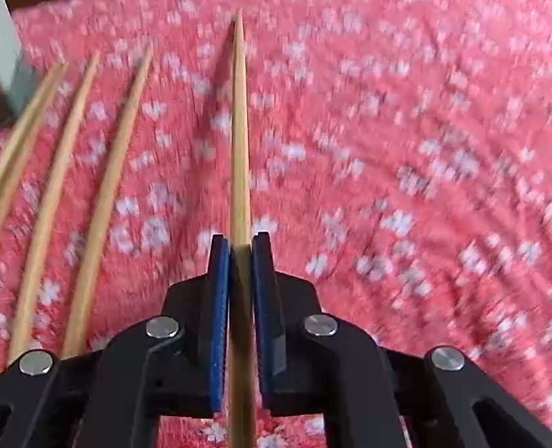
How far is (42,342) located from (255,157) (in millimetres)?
124

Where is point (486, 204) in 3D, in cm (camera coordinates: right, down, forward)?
(9.7, -0.5, 17.1)

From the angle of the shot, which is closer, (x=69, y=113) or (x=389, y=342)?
(x=389, y=342)

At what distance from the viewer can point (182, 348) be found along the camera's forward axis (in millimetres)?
76

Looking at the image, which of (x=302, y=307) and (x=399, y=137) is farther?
(x=399, y=137)

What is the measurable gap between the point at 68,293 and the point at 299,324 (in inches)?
4.35

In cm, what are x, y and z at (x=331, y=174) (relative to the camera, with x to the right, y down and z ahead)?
(2.5, -2.2, 18.3)

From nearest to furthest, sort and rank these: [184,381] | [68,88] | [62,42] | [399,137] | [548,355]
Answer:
1. [184,381]
2. [548,355]
3. [399,137]
4. [68,88]
5. [62,42]

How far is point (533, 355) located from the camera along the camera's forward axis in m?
0.132

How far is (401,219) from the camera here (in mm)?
169

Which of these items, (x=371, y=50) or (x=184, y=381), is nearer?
(x=184, y=381)

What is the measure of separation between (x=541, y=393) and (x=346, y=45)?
0.222 metres

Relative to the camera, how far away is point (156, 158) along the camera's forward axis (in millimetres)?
188

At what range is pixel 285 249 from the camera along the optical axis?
0.534 feet

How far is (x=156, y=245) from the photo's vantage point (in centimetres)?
16.3

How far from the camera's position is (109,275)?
6.07 inches

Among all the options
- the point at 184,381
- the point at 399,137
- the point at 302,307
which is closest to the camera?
the point at 184,381

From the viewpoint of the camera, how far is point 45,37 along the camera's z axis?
0.251 meters

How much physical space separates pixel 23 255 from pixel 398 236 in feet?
0.525

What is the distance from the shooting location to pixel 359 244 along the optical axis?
0.534 ft

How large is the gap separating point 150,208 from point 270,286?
9.9cm

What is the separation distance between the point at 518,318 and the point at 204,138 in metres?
0.165

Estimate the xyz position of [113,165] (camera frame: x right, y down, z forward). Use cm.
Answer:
(-7.5, -2.6, 17.9)
